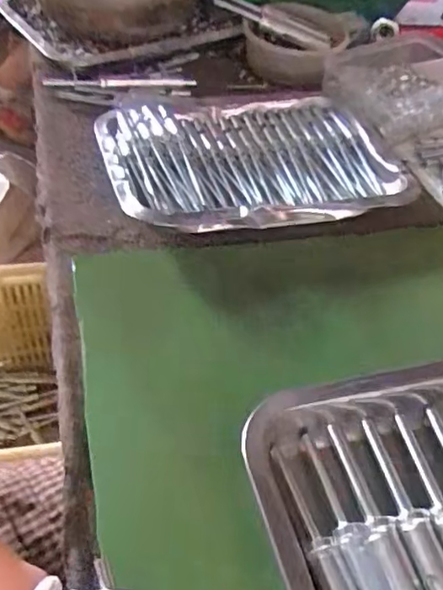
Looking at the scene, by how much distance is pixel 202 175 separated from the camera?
1.703ft

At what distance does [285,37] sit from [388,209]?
0.827 feet

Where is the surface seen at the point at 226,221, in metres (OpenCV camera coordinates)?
(0.003, -0.057, 0.459)

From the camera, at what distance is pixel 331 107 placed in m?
0.604

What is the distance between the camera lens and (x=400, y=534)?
0.985 ft

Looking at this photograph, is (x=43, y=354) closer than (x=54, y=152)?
No

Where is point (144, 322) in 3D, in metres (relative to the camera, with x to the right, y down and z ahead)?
(-0.056, 0.020, 0.428)

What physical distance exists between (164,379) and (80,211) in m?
0.167

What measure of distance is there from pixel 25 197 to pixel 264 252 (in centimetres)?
58.9

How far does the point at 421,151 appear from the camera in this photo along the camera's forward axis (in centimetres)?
57.4

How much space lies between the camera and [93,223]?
0.475 meters

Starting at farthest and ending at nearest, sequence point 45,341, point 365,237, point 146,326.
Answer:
point 45,341 → point 365,237 → point 146,326

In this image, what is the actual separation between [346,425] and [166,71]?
44.9 cm

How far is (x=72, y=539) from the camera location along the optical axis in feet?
1.023

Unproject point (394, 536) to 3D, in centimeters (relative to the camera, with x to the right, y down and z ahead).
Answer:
(8.6, 12.1, 29.5)

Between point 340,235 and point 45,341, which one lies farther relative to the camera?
point 45,341

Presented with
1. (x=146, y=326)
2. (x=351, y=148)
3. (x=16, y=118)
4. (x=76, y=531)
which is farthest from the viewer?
(x=16, y=118)

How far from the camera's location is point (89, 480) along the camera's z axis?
0.334 metres

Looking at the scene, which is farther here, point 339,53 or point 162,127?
point 339,53

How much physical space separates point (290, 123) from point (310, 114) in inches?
1.42

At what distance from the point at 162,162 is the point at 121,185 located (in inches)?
2.74

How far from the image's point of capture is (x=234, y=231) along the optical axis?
1.534ft

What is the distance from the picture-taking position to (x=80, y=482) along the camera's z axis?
0.331 metres
